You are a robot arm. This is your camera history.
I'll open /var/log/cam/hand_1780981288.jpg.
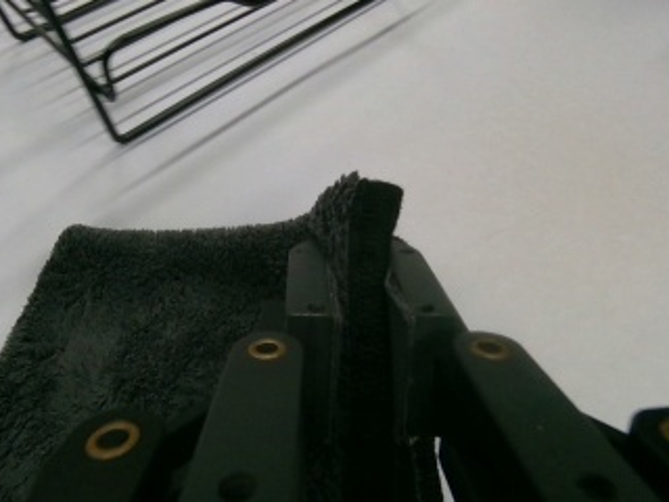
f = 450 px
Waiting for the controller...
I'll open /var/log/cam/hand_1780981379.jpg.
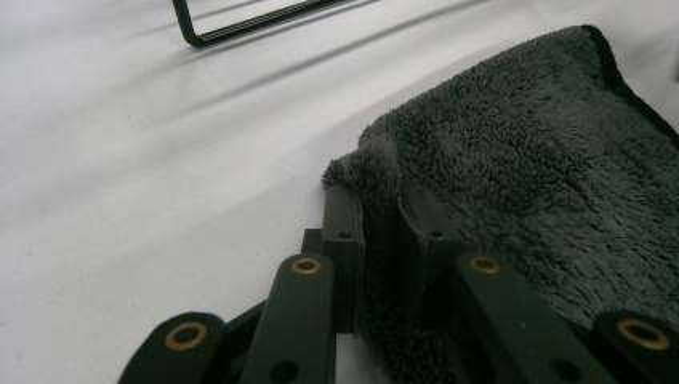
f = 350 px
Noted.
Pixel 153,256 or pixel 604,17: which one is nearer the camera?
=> pixel 153,256
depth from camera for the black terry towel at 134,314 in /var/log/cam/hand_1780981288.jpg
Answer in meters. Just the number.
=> 0.159
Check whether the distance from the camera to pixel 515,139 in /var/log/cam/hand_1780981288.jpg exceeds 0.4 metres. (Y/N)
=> N
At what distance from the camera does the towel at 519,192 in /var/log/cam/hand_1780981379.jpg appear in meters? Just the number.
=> 0.095
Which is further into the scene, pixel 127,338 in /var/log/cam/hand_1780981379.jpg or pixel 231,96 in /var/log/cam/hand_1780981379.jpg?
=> pixel 231,96 in /var/log/cam/hand_1780981379.jpg
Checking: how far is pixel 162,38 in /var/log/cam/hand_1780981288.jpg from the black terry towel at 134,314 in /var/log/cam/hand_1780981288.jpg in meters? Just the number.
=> 0.172
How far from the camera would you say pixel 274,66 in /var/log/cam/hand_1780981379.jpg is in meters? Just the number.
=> 0.135
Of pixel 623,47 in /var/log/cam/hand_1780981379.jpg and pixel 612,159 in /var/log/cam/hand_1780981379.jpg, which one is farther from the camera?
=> pixel 623,47 in /var/log/cam/hand_1780981379.jpg
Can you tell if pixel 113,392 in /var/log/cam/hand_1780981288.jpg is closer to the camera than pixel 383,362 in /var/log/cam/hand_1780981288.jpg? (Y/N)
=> N
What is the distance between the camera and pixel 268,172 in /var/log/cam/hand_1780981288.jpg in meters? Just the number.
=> 0.208
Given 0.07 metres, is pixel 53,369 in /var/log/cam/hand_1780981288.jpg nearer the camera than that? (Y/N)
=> N
